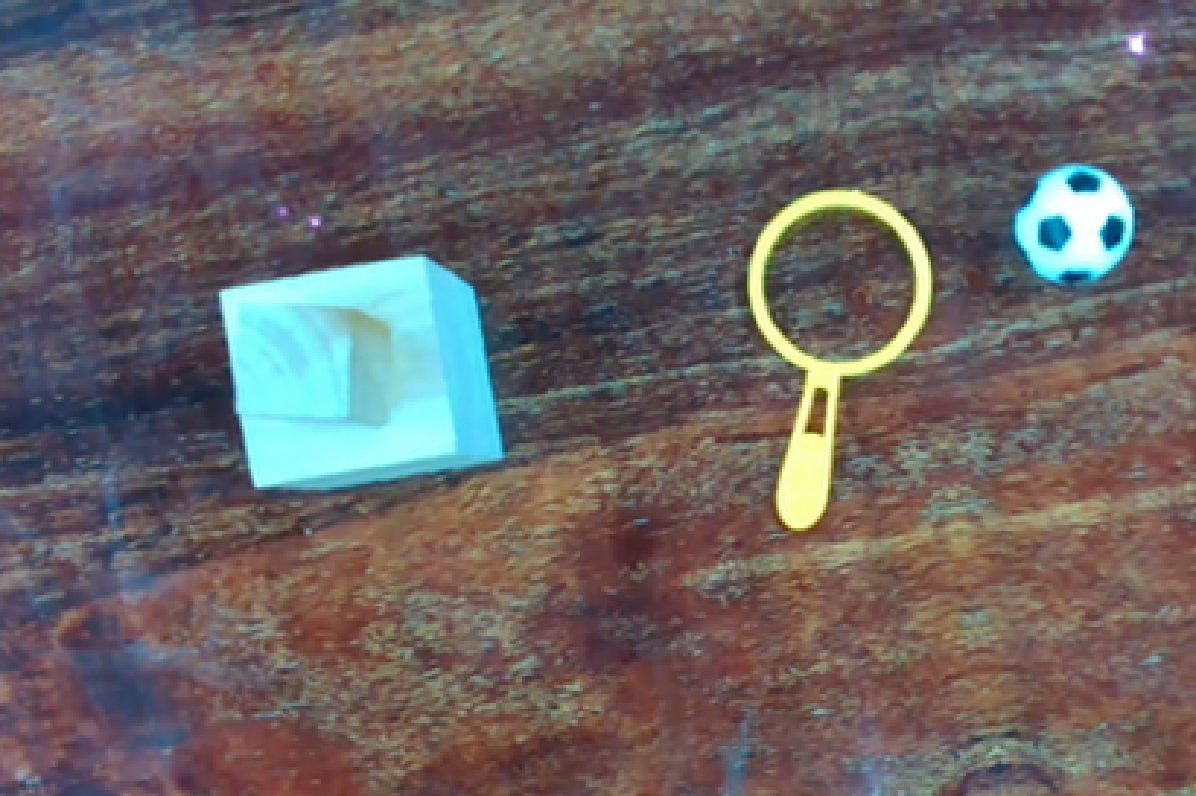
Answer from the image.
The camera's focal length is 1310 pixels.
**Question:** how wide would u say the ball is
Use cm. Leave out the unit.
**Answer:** 3.5

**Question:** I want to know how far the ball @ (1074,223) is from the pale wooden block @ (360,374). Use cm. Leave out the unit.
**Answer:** 20.7

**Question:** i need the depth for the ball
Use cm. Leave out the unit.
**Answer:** 38.7

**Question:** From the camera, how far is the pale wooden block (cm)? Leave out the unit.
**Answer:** 34.8

